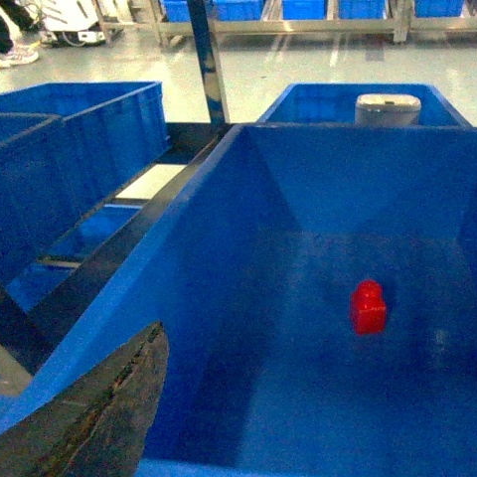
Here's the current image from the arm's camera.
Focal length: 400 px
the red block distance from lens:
42.9 cm
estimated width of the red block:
3.8 cm
